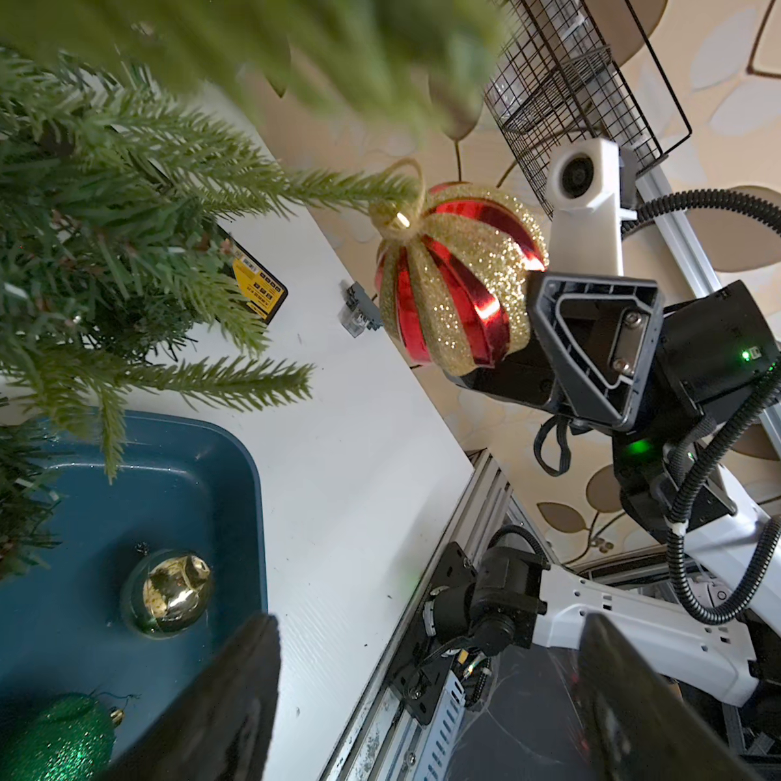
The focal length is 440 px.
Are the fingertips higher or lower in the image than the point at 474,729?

higher

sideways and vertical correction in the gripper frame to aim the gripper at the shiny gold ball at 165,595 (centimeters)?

left: 18.3 centimeters, down: 16.6 centimeters

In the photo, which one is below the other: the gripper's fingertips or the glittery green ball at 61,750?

the glittery green ball at 61,750

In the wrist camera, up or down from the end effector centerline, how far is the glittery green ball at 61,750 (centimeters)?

down: 17.5 centimeters

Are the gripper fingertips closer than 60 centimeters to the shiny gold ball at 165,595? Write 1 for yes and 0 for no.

1

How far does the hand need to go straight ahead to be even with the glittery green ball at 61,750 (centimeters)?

6.2 centimeters

